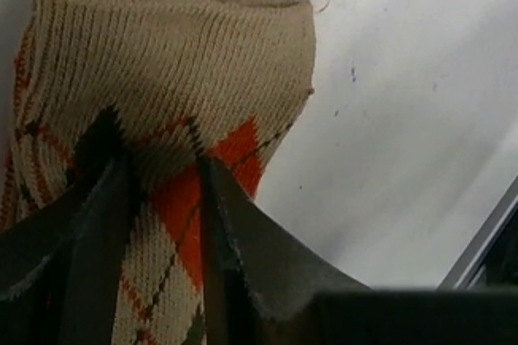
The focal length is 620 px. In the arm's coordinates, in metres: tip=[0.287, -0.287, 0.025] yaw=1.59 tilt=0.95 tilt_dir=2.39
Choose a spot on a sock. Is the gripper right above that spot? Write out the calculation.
Sock: pixel (196, 73)
Going straight down, the gripper lands at: (160, 167)
Gap right in the picture ≈ 0.002 m
Gap up in the picture ≈ 0.024 m
Picture right, in the arm's axes = (cos(yaw), sin(yaw)) = (cos(1.59), sin(1.59)) = (-0.019, 1.000)
Picture up, in the arm's axes = (-sin(yaw), cos(yaw)) = (-1.000, -0.019)
Move = gap right * picture right + gap up * picture up = 0.002 * (-0.019, 1.000) + 0.024 * (-1.000, -0.019) = (-0.024, 0.002) m
Target = tip + move = (0.287, -0.287) + (-0.024, 0.002) = (0.263, -0.285) m
Length of the move = sqrt((-0.024)^2 + 0.002^2) = 0.024 m
Lined up (within 0.02 m)? 0.024 >= 0.02, so no
